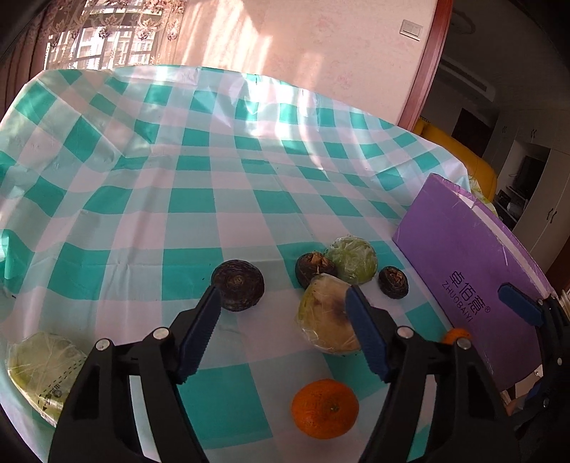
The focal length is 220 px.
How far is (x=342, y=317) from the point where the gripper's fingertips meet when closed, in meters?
0.048

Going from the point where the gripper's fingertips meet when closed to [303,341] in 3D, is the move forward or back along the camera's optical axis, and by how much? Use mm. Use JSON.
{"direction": "forward", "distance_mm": 23}

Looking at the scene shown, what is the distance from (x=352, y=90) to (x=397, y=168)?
50.2cm

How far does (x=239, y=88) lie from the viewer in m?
0.437

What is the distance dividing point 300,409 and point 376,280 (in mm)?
170

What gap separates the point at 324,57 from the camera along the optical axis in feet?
2.334

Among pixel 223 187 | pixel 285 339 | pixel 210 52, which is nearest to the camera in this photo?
pixel 285 339

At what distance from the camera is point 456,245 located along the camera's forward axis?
7.78 inches

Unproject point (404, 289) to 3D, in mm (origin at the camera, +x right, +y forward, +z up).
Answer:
(129, 205, -59)

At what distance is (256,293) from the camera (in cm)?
15.2

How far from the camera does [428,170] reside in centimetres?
43.6

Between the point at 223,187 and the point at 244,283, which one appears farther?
the point at 223,187

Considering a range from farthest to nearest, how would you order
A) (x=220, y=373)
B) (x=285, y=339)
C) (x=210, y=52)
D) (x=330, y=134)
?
(x=210, y=52) → (x=330, y=134) → (x=285, y=339) → (x=220, y=373)

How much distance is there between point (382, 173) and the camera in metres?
0.498

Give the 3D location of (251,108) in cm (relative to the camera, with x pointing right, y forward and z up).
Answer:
(-7.8, 46.8, 30.6)

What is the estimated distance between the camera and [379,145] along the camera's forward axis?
545 millimetres

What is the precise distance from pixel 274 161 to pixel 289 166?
0.107ft

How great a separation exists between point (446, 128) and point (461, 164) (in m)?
4.528

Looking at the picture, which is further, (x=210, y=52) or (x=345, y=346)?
(x=210, y=52)

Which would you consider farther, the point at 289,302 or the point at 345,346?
the point at 289,302

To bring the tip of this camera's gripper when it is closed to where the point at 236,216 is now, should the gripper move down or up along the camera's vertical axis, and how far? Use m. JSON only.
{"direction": "up", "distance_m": 0.055}

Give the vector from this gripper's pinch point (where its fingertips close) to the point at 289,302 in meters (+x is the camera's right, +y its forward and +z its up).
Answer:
(0.005, 0.048, -0.023)

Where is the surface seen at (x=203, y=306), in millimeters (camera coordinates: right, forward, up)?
(-39, 97, -35)

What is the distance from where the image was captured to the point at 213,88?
413mm

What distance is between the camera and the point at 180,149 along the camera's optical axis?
14.11 inches

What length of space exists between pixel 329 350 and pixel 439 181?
24.4 cm

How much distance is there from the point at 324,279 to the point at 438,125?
493.7 centimetres
